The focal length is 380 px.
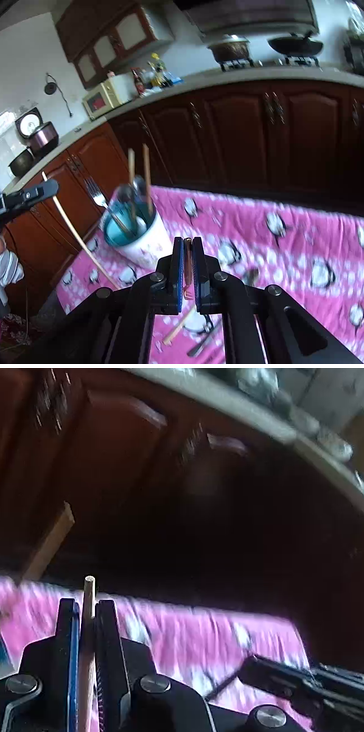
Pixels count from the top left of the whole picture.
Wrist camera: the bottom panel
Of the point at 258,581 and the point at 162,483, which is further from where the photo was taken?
the point at 258,581

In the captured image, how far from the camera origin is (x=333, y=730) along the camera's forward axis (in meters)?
0.181

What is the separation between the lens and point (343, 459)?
4.515ft

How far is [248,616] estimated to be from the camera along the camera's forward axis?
615mm

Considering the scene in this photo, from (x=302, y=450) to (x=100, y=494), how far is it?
682 millimetres

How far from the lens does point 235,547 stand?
4.496 feet

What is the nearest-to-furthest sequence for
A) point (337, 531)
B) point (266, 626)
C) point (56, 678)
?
point (56, 678) < point (266, 626) < point (337, 531)

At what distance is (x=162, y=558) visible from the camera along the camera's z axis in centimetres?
137.9

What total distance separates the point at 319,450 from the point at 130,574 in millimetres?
812

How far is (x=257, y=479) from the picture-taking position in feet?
4.272

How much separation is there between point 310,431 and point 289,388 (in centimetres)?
30.8

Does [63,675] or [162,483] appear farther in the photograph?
[162,483]

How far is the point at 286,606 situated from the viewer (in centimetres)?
116.3

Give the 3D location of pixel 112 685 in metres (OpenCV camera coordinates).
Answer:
(-0.015, 0.032, 0.084)

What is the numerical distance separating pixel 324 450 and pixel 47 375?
1.058 meters

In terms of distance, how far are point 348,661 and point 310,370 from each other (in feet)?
3.996

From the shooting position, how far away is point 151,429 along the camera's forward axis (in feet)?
3.282

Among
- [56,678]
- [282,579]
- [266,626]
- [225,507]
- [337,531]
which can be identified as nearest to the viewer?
[56,678]

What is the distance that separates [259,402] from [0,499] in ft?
3.632

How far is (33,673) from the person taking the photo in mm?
82

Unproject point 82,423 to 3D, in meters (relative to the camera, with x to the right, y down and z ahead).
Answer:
(-0.248, -0.326, 0.903)

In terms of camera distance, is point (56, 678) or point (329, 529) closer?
point (56, 678)

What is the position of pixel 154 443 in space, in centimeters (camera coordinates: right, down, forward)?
(-7.2, -29.9, 103.4)
